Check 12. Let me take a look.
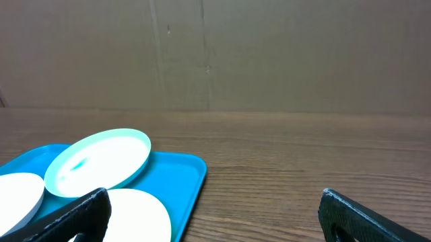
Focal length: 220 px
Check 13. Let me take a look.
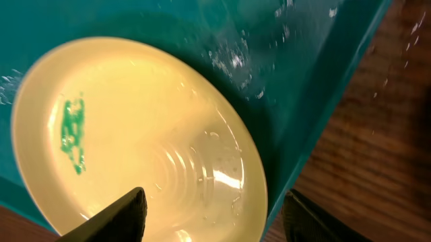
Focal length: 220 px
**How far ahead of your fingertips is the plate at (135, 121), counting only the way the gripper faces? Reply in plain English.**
0.070 m in the pointing direction.

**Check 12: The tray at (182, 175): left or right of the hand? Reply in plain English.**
I'm going with left.

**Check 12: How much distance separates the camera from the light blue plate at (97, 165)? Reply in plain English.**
That's 0.429 m.

